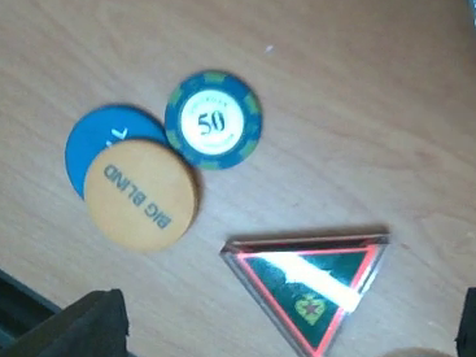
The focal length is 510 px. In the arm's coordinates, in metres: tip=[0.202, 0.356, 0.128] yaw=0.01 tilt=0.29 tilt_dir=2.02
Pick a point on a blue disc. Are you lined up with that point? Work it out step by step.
Blue disc: at (109, 125)
Going straight down, the gripper lands at: (330, 169)
Error right in the image: about -0.092 m
Error up in the image: about 0.017 m
Image right, in the arm's axes = (cos(yaw), sin(yaw)) = (cos(0.01), sin(0.01)) = (1.000, 0.010)
Image up, in the arm's axes = (-sin(yaw), cos(yaw)) = (-0.010, 1.000)
Move = error right * image right + error up * image up = -0.092 * (1.000, 0.010) + 0.017 * (-0.010, 1.000) = (-0.092, 0.016) m
New position = tip + move = (0.202, 0.356) + (-0.092, 0.016) = (0.110, 0.372) m
Distance to move = sqrt((-0.092)^2 + 0.016^2) = 0.093 m
Lined up (within 0.02 m)? 0.093 >= 0.02, so no
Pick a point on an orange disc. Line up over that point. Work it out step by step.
Orange disc: at (140, 190)
Going straight down, the gripper lands at: (330, 169)
Error right in the image: about -0.078 m
Error up in the image: about -0.009 m
Image right, in the arm's axes = (cos(yaw), sin(yaw)) = (cos(0.01), sin(0.01)) = (1.000, 0.010)
Image up, in the arm's axes = (-sin(yaw), cos(yaw)) = (-0.010, 1.000)
Move = error right * image right + error up * image up = -0.078 * (1.000, 0.010) + (-0.009) * (-0.010, 1.000) = (-0.078, -0.010) m
New position = tip + move = (0.202, 0.356) + (-0.078, -0.010) = (0.124, 0.346) m
Distance to move = sqrt((-0.078)^2 + (-0.010)^2) = 0.079 m
Lined up already (within 0.02 m)? 0.079 >= 0.02, so no
